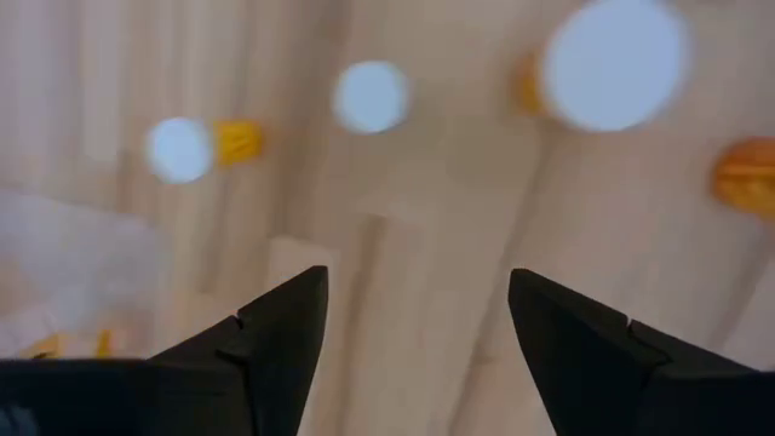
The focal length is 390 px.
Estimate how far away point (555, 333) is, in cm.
8.3
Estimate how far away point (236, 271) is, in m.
0.238
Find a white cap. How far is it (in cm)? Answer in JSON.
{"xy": [614, 66], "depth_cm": 13.3}
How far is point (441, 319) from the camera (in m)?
0.240
